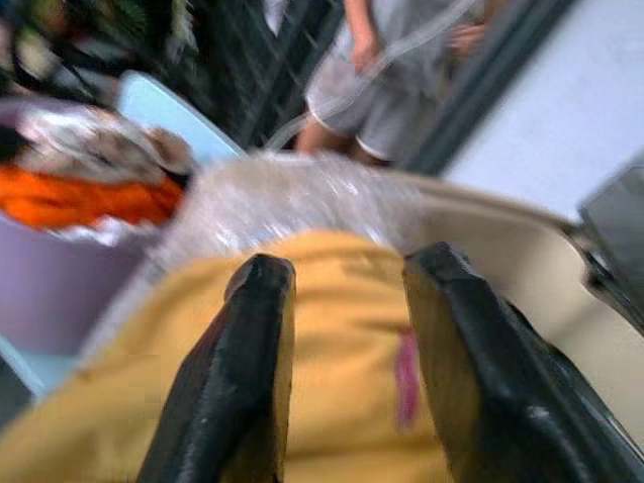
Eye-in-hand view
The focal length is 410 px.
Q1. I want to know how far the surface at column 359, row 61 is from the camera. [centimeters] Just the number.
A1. 102

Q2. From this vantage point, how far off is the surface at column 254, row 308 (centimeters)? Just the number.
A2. 7

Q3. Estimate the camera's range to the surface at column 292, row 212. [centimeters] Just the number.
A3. 24

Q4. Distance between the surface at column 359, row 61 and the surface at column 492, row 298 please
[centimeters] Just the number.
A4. 106

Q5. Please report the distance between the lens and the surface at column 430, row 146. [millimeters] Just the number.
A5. 827

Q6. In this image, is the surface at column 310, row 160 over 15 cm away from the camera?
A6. Yes.

